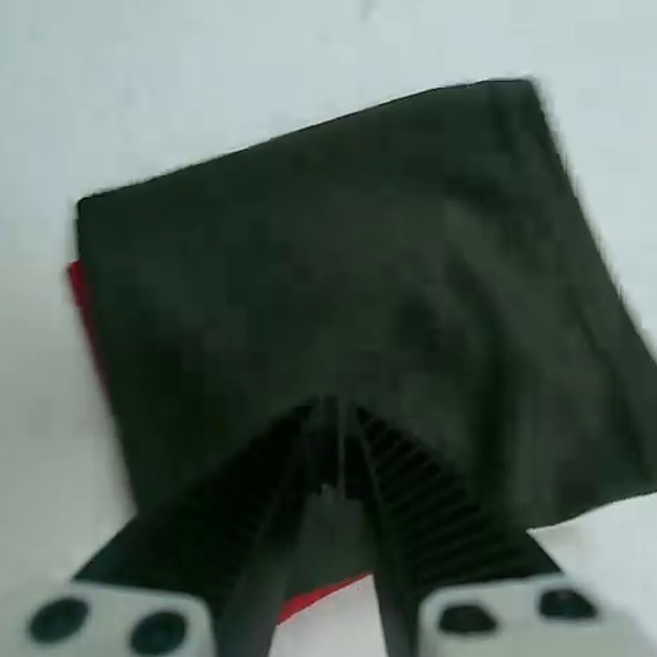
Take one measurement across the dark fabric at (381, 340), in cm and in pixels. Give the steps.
True span ≈ 19.5 cm
Edges: (117, 423), (606, 271)
Span in pixels = sqrt((606 - 117)^2 + (423 - 271)^2) = 512 px
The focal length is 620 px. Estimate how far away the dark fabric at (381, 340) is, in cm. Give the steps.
Distance = focal length * true span / span in pixels = 620 * 19.5 / 512 = 23.6 cm
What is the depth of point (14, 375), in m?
0.234
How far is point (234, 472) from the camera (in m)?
0.107
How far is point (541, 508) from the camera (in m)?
0.223
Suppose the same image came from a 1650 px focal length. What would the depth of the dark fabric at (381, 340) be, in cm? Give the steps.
Distance = focal length * true span / span in pixels = 1650 * 19.5 / 512 = 62.8 cm
